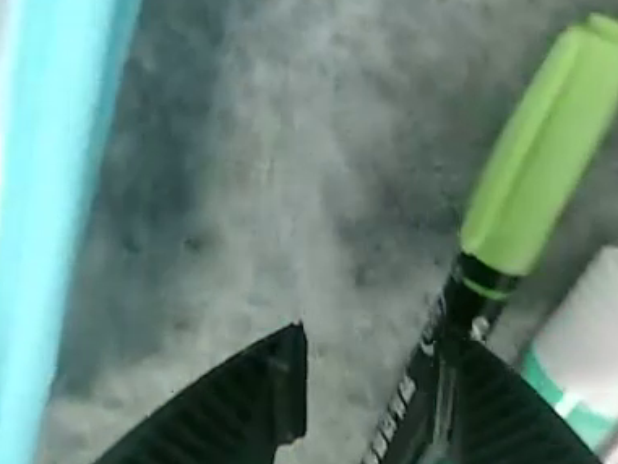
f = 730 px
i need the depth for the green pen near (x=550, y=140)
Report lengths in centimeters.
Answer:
11 centimeters
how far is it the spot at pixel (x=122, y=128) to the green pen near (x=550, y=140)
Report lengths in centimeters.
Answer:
7 centimeters
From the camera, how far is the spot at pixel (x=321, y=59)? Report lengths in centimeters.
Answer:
12 centimeters
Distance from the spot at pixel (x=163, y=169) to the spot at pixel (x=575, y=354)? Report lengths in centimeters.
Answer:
8 centimeters
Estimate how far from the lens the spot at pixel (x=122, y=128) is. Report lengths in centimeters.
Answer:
13 centimeters
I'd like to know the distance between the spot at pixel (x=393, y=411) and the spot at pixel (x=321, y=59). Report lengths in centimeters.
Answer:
7 centimeters
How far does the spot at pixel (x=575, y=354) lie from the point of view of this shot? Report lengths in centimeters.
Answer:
12 centimeters
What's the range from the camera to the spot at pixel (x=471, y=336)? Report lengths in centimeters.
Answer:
13 centimeters
